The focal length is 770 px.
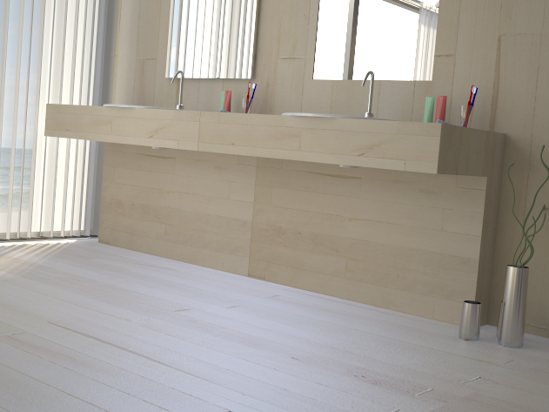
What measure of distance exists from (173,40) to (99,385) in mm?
2683

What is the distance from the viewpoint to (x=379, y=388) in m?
2.15

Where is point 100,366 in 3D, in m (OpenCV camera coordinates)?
(-0.48, 0.44, 2.16)

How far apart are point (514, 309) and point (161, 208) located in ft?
6.93

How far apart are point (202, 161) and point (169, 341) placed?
1660mm

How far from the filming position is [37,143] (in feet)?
14.2

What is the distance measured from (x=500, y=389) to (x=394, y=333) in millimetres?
651

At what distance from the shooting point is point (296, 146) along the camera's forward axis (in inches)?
121

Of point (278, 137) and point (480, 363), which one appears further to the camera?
point (278, 137)

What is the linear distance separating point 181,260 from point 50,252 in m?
0.68

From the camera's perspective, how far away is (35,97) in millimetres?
4243

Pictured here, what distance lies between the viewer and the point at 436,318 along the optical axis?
10.2 feet

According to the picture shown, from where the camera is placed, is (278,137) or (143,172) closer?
(278,137)

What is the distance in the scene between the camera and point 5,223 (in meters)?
4.19

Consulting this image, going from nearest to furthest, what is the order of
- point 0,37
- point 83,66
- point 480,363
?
1. point 480,363
2. point 0,37
3. point 83,66

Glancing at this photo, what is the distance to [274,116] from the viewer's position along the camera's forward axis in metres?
3.14

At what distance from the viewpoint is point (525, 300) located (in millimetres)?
2737

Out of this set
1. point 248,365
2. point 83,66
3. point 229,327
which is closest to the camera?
point 248,365

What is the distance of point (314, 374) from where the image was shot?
87.9 inches

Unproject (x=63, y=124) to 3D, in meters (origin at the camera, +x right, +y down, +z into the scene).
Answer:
(-1.11, -0.43, 4.10)

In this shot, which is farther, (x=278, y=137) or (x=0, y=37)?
(x=0, y=37)

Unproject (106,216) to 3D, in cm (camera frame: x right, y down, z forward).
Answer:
(-97, 6, 451)

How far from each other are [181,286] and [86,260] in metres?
0.73
